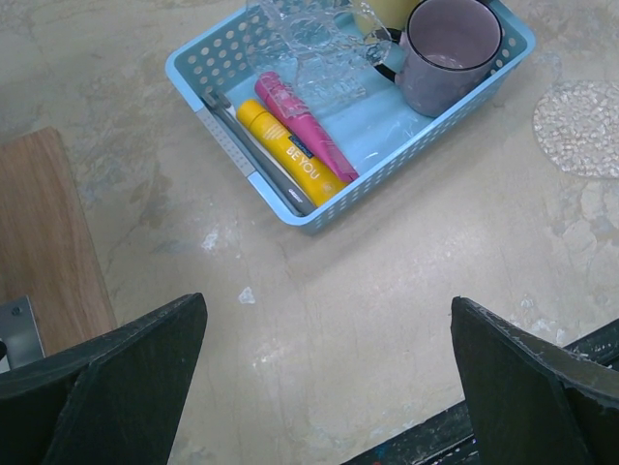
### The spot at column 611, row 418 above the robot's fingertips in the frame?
No.

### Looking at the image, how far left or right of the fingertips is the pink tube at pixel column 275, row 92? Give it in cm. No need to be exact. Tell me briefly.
Best guess: 7 cm to the left.

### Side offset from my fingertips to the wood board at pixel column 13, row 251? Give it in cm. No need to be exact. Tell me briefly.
About 33 cm to the left.

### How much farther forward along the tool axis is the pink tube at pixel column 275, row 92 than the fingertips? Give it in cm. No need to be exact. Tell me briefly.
Looks like 32 cm.

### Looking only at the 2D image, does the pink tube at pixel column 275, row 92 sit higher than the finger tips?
Yes.

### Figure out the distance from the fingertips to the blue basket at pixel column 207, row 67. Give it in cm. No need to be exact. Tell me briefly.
My estimate: 36 cm.

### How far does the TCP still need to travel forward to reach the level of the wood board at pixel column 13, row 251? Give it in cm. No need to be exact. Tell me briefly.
Looks like 18 cm.

